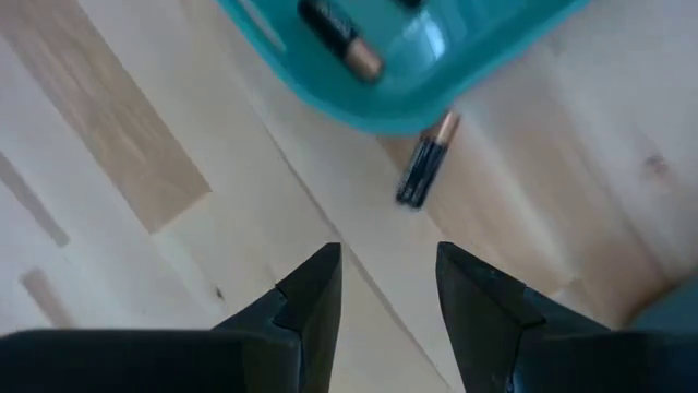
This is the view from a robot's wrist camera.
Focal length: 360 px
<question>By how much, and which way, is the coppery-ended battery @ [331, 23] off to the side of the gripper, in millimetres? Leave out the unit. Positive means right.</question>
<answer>-22</answer>
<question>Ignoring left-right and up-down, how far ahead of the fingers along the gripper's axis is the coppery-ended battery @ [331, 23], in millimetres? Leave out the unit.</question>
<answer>85</answer>
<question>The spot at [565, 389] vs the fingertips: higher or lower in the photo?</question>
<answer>lower</answer>
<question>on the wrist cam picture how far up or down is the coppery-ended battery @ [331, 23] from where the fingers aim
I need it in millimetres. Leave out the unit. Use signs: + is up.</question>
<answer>75</answer>
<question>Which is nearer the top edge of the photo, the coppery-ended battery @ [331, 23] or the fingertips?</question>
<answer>the coppery-ended battery @ [331, 23]</answer>
